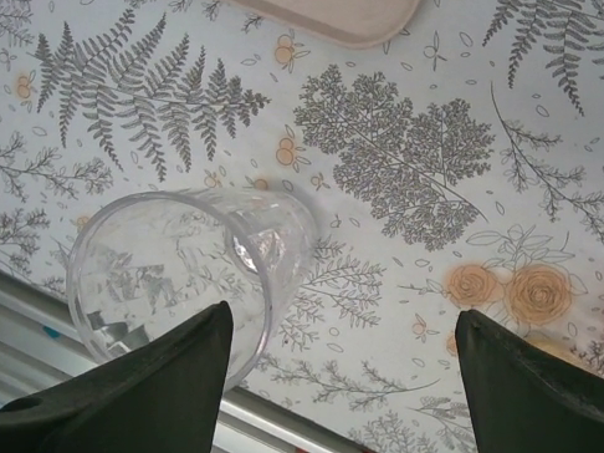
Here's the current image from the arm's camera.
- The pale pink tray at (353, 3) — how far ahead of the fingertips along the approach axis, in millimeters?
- 207 mm
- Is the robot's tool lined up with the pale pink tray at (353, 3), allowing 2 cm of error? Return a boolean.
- true
